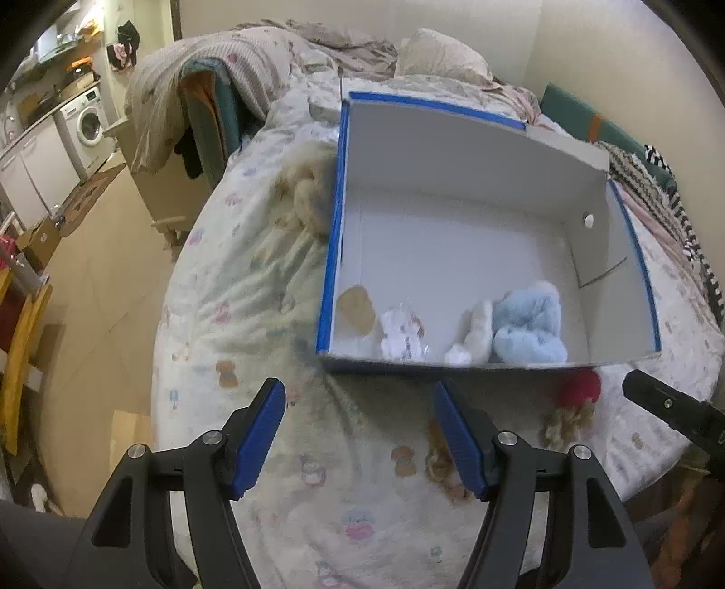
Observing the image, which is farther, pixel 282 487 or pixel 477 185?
pixel 477 185

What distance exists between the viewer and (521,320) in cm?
22.9

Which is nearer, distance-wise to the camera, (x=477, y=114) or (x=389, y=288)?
(x=389, y=288)

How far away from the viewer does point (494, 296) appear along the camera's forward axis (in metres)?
0.281

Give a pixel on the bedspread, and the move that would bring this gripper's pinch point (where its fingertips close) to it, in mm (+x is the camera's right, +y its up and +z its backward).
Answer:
[254,290], offset (-110, 53, -149)

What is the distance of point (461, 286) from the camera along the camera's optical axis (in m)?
0.283

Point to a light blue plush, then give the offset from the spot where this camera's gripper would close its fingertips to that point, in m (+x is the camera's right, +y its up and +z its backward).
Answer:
(528,326), offset (0.156, 0.018, -0.094)

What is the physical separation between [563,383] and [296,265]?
0.330 metres

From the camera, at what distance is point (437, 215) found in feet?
1.023

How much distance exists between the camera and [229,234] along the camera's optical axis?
299mm

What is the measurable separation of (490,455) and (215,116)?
1.858 feet

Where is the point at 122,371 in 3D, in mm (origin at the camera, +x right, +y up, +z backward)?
(-776, -208, -652)

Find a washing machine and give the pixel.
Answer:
[89,120]

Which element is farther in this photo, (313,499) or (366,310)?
(366,310)

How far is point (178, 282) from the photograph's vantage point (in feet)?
0.915

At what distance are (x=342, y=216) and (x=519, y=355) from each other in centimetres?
17.7

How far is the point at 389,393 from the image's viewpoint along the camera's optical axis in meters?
0.235

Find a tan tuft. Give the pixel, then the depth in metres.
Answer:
(568, 427), 0.206 metres

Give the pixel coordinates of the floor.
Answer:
[100, 290]

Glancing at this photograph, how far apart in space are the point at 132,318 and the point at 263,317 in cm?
86.6

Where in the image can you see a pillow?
(435,55)

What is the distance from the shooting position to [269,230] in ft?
1.057

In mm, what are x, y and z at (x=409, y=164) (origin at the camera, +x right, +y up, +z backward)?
(56, 159, -276)
